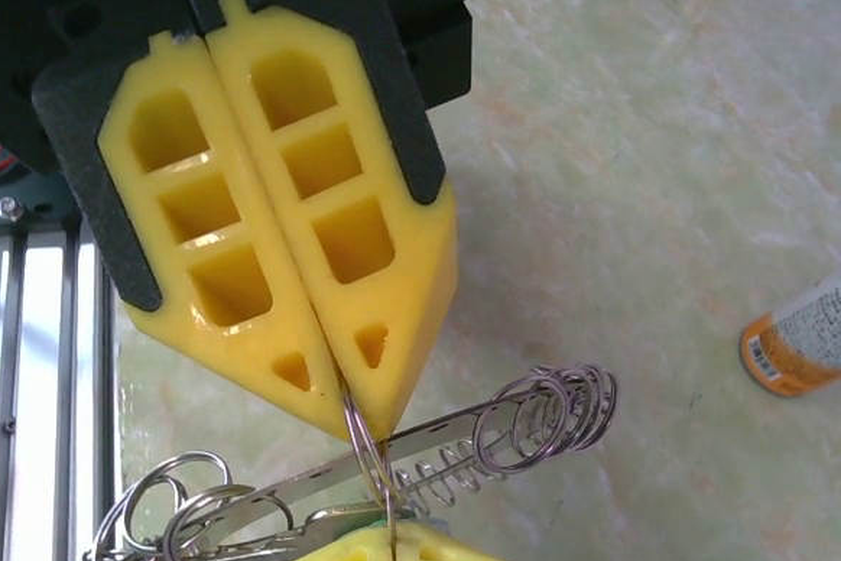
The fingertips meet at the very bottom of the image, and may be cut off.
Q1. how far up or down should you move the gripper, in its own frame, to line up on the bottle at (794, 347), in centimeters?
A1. 6.7 cm down.

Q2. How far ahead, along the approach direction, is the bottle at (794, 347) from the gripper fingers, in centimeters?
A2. 21.6 cm.

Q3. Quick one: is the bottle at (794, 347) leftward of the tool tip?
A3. No.

